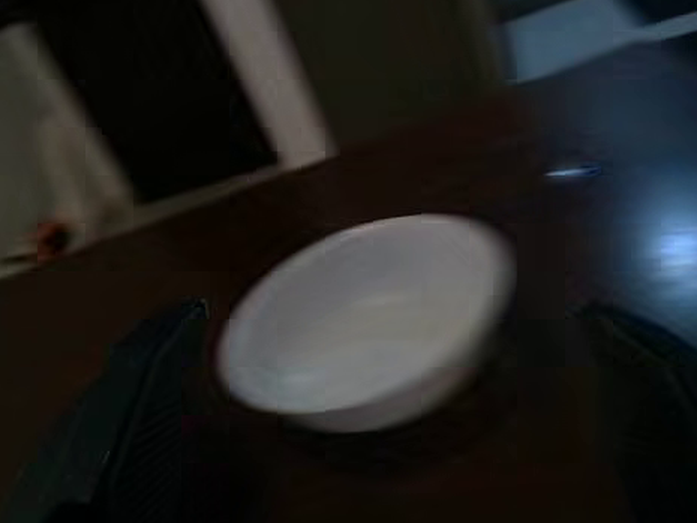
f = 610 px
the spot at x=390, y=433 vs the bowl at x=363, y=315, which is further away The bowl at x=363, y=315.
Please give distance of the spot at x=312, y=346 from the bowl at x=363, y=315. 33 millimeters.
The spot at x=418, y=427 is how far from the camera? 276 millimeters.
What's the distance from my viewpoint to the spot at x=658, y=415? 84 millimeters.
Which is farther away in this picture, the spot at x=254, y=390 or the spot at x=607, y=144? The spot at x=607, y=144.
